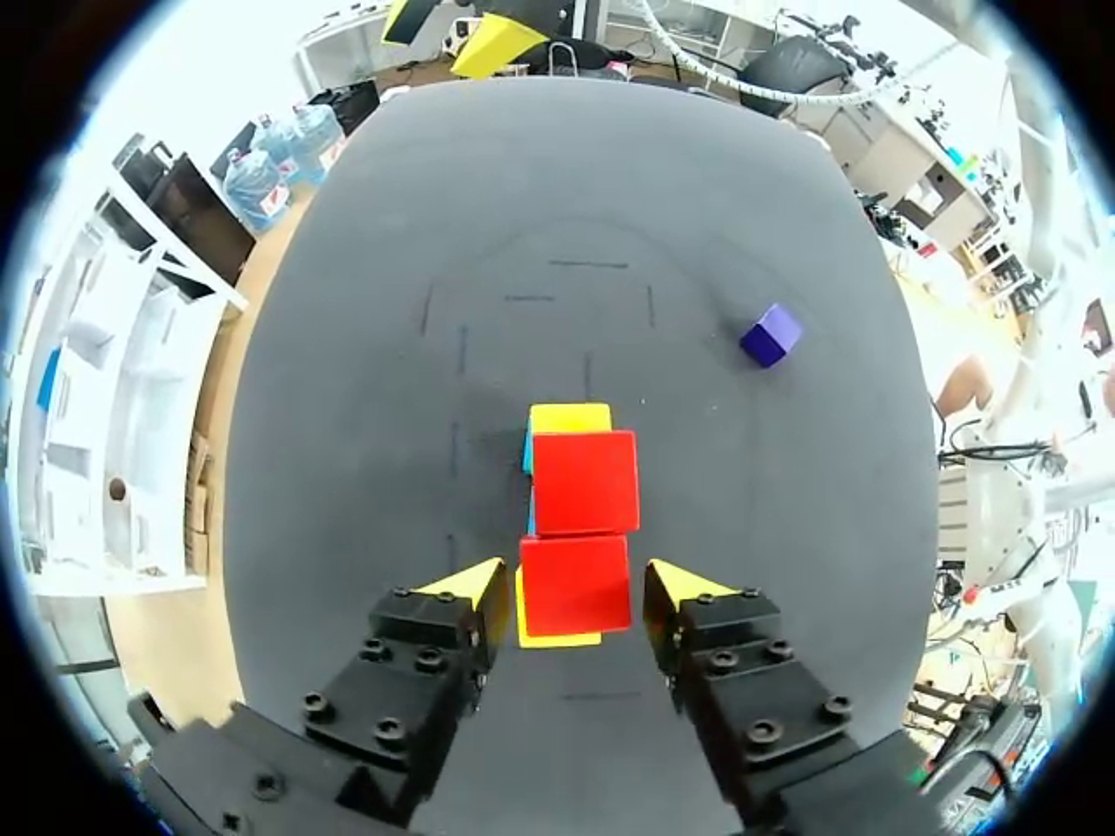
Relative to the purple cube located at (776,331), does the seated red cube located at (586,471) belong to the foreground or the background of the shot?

the foreground

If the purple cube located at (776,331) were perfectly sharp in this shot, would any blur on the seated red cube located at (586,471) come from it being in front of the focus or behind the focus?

in front of the focus

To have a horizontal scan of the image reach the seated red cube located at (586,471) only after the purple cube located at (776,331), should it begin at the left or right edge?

right

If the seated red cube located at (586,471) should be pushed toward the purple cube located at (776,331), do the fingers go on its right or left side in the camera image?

left

